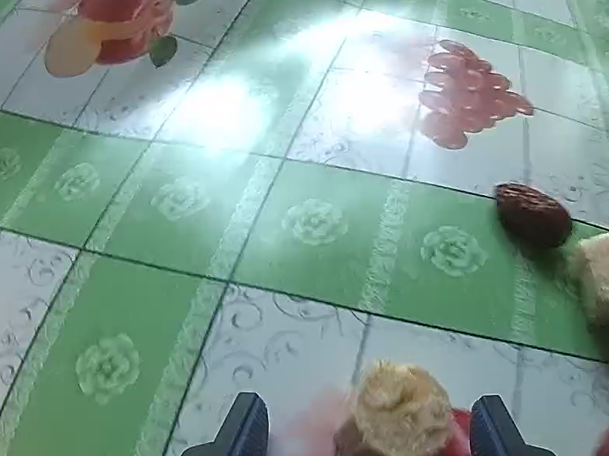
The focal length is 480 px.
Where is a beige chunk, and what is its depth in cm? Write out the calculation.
Position in the image: (400, 422)
Endpoints: (353, 401), (446, 444)
Span in the image = √((446 − 353)² + (444 − 401)²) = 102 px
Actual span ≈ 2.6 cm
Depth = focal length × actual span / span in the image = 480 × 2.6 / 102 = 12.2 cm
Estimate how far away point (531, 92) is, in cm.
22.0
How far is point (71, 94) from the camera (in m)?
0.184
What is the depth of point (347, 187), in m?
0.174
